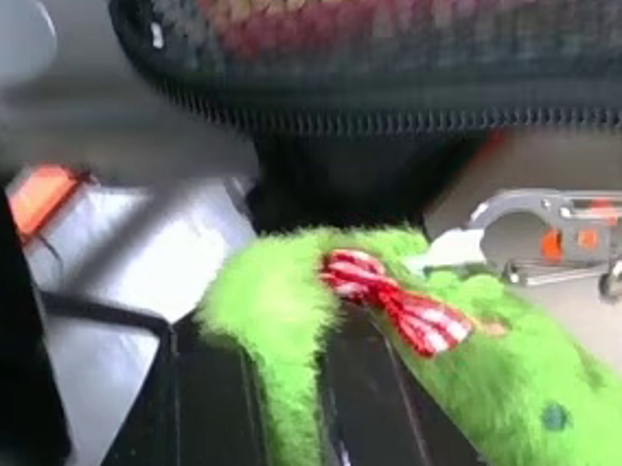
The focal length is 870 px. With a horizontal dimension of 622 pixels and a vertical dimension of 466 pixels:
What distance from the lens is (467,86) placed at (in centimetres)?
15.4

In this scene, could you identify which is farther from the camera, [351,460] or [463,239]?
[463,239]

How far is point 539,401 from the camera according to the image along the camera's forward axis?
9.4 cm

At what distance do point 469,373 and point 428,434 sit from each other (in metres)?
0.021

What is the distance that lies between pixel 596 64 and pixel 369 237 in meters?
0.065

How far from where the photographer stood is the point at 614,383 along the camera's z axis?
99 mm

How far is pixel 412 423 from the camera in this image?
7.4 centimetres

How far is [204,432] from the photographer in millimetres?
71

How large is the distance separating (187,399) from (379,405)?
0.016 m

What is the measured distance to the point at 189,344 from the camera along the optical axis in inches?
3.19

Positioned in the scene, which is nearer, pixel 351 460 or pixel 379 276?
pixel 351 460

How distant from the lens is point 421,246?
0.104 meters

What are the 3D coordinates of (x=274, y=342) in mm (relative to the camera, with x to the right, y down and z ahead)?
(-4, 10, 82)

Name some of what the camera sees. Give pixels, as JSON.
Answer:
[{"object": "little silver clip", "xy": [581, 235]}, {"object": "fluffy green ring", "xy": [539, 445]}]

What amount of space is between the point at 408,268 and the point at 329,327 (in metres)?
0.018

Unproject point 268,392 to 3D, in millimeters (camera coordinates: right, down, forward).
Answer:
(-4, 15, 79)

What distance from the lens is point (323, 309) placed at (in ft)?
0.286
